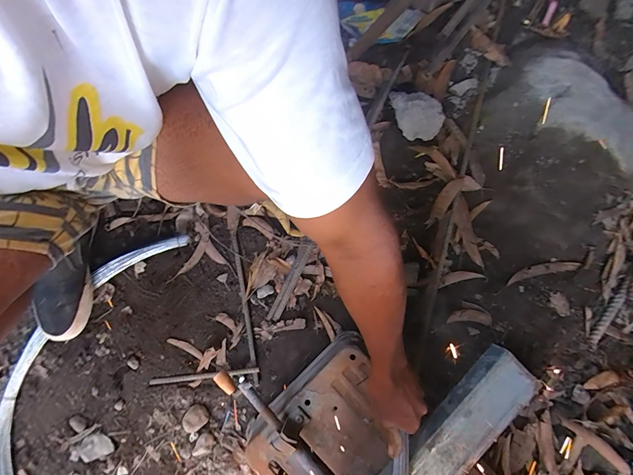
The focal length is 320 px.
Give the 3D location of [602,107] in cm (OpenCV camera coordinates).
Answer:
(52.7, -23.9, 58.1)

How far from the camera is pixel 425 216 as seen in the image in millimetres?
652

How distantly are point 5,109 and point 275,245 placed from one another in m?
0.480

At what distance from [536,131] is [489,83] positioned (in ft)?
0.504

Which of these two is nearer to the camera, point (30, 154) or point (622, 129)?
point (30, 154)

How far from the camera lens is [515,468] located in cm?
57.2

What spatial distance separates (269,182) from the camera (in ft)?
0.780

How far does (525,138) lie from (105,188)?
0.763m

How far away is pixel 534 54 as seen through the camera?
2.084 ft

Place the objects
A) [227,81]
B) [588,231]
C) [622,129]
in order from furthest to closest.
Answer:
[588,231] > [622,129] > [227,81]

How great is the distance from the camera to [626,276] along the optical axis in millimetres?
617

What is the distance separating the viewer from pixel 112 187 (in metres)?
0.484

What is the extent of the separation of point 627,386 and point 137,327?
931 mm

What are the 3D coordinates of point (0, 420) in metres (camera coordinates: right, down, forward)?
(-0.566, 0.327, 0.564)

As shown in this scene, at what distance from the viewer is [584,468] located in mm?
565

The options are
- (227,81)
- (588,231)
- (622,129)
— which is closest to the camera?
(227,81)

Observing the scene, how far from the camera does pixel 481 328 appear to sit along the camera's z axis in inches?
24.24

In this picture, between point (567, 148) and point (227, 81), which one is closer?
point (227, 81)

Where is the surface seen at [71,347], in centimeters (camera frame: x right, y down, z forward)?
(-47.0, 21.1, 60.3)

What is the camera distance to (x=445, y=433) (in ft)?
1.552

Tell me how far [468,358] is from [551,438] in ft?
0.636

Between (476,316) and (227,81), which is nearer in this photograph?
(227,81)

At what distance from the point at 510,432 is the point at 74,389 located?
820 millimetres
